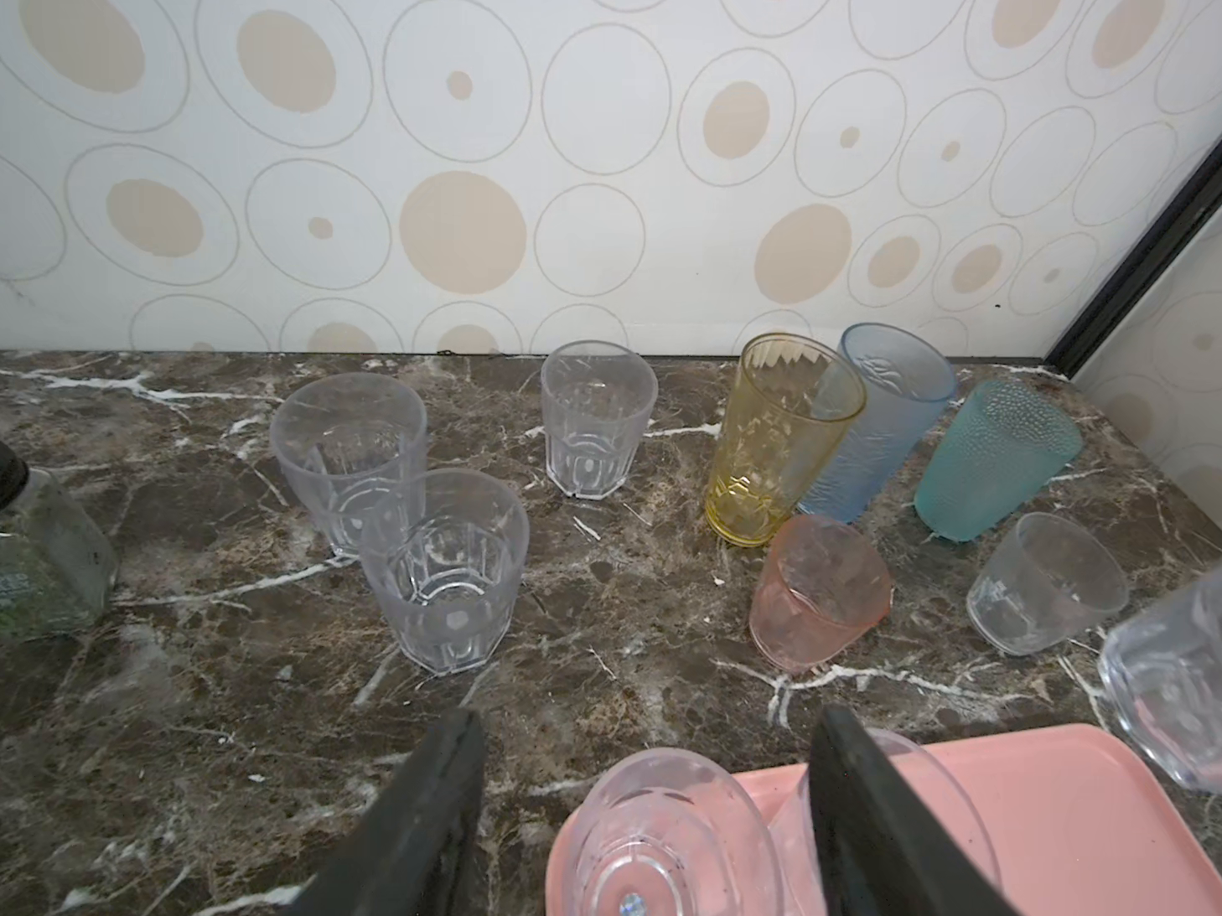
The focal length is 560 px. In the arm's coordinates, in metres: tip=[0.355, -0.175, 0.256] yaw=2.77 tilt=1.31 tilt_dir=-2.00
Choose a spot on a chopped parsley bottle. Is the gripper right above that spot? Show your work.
Chopped parsley bottle: pixel (3, 537)
Where the gripper would land: below the image
Error right in the image ≈ -0.268 m
Error up in the image ≈ 0.131 m
Image right, in the arm's axes = (cos(yaw), sin(yaw)) = (cos(2.77), sin(2.77)) = (-0.932, 0.363)
Image up, in the arm's axes = (-sin(yaw), cos(yaw)) = (-0.363, -0.932)
Move = error right × image right + error up × image up = -0.268 × (-0.932, 0.363) + 0.131 × (-0.363, -0.932) = (0.202, -0.219) m
Goal = tip + move = (0.355, -0.175) + (0.202, -0.219) = (0.557, -0.394) m
Length of the move = √(0.202² + (-0.219)²) = 0.298 m
Lined up (within 0.02 m)? 0.298 ≥ 0.02, so no
